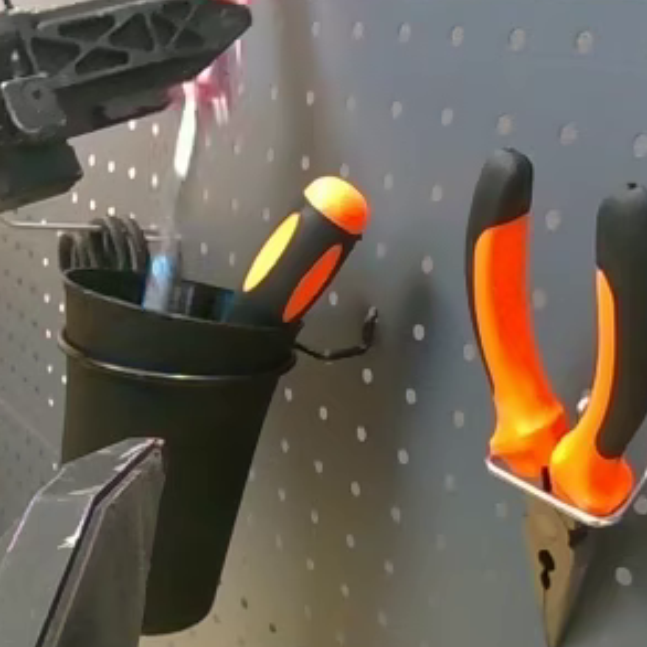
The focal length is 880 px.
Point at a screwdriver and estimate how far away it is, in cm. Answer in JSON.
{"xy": [305, 250], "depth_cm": 27.8}
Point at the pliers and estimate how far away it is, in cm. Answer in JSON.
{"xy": [581, 467], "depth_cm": 22.8}
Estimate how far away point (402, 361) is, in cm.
32.6
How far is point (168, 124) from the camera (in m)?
0.422
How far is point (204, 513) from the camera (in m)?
0.306
